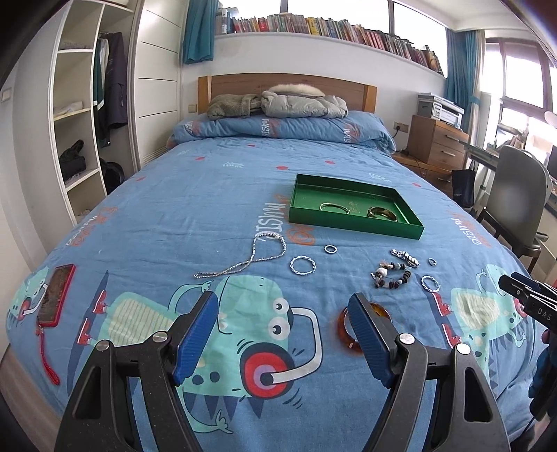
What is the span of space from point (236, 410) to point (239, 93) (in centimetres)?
196.4

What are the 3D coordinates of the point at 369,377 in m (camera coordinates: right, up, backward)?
(0.099, -0.161, -0.194)

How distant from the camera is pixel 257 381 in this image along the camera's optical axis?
0.628 ft

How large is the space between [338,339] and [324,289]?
80mm

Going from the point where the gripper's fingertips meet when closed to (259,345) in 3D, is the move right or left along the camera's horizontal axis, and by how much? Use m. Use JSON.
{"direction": "left", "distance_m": 0.027}

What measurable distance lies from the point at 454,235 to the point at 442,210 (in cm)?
16.7

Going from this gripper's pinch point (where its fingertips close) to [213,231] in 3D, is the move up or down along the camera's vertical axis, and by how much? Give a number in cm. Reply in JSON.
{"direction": "up", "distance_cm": 4.5}

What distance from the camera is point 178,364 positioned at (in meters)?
0.062

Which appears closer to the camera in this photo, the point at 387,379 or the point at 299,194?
the point at 387,379

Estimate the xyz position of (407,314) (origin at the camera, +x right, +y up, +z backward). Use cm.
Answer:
(17.9, -11.2, -25.7)

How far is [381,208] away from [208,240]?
40.5cm

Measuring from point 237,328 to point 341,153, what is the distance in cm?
102.2

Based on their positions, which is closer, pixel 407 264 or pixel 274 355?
pixel 274 355

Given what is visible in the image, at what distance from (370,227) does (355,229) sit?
0.031 meters

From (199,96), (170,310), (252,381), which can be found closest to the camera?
(252,381)

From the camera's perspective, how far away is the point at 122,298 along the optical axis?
0.841ft

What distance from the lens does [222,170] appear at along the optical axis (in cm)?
69.2

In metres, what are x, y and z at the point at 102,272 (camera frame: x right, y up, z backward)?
(-0.336, -0.066, -0.291)

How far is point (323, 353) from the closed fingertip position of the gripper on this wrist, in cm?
14.6

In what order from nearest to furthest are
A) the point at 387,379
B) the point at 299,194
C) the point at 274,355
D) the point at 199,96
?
the point at 387,379 → the point at 274,355 → the point at 299,194 → the point at 199,96

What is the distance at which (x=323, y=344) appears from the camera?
0.762ft

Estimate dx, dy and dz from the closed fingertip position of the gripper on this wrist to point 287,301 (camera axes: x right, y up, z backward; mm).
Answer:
(6, -52, -150)

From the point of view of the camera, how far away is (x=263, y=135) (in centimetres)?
127.6

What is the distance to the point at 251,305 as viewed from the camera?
271 millimetres

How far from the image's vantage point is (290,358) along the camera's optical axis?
0.714ft

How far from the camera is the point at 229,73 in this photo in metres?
1.400

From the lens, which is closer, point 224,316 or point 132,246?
point 224,316
